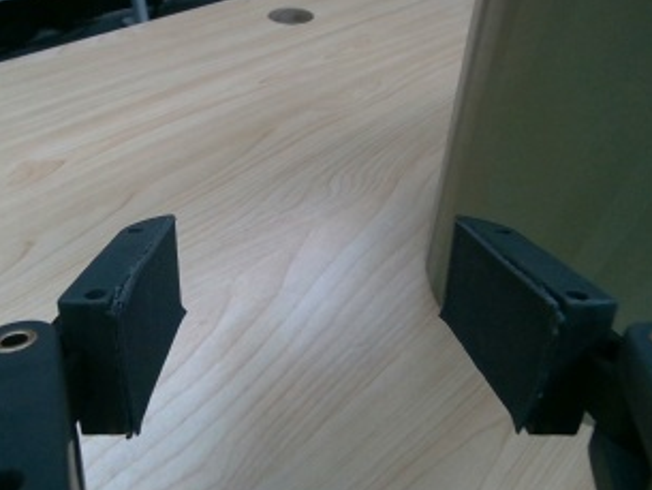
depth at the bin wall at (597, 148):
138 millimeters
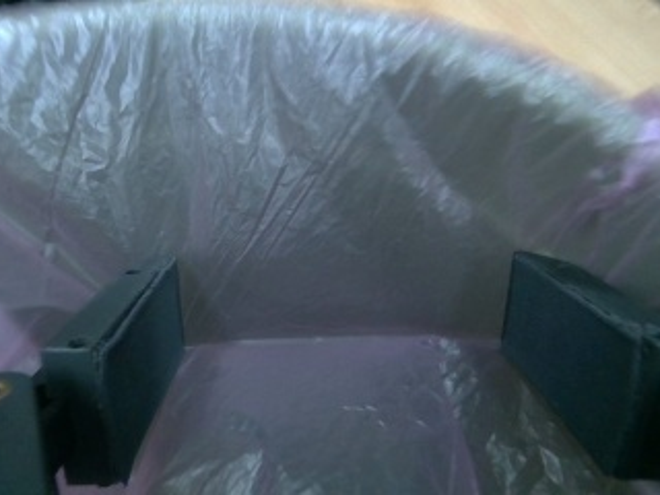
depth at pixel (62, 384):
61 millimeters
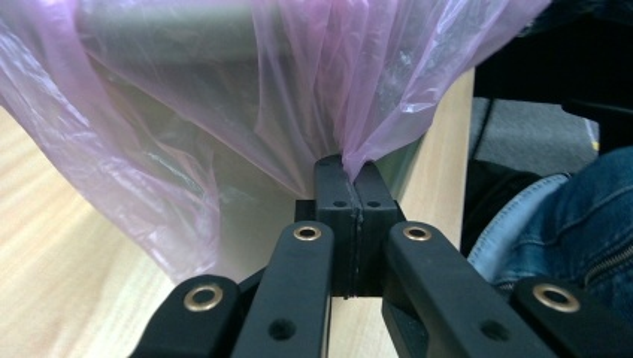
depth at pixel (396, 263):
72 millimeters
